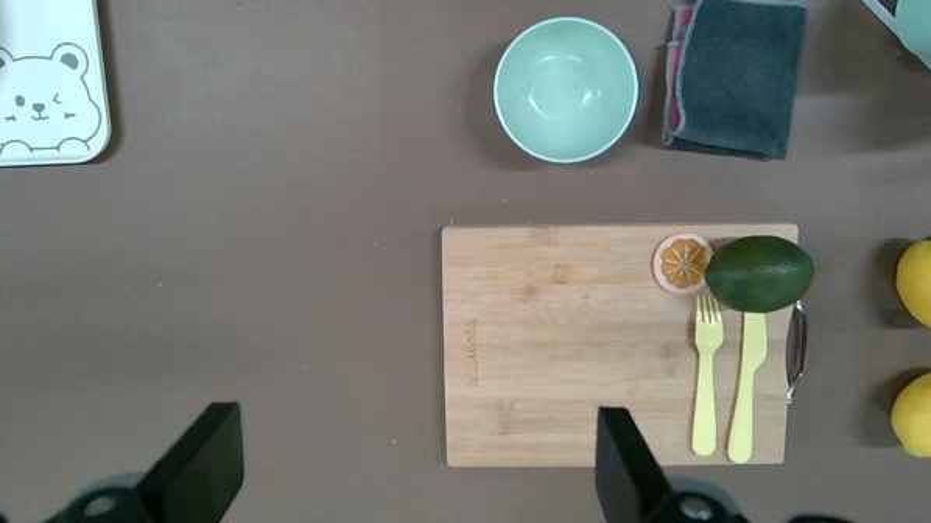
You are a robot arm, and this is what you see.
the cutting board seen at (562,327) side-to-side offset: Right: 10.7 centimetres
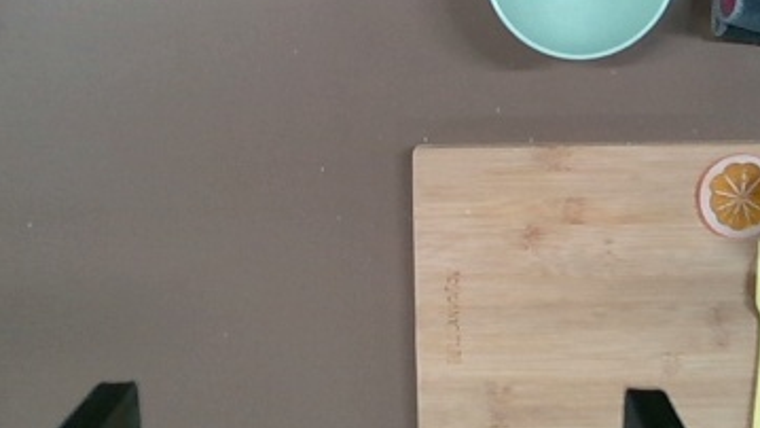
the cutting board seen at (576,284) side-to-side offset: Right: 10.8 centimetres
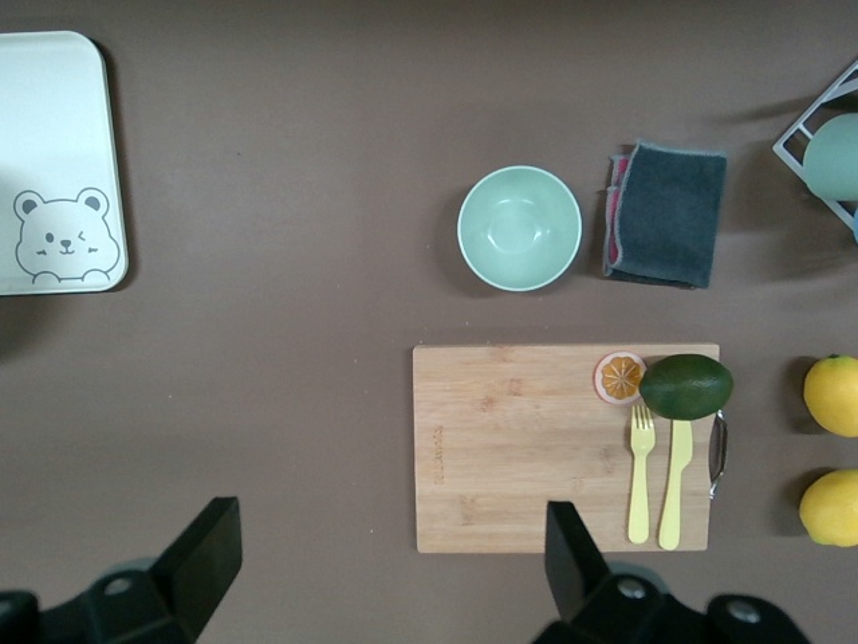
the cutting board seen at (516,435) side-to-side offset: Right: 10.7 centimetres
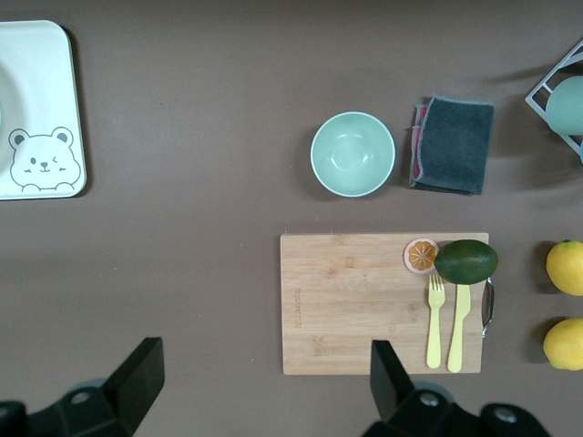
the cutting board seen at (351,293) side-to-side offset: Right: 10.7 centimetres
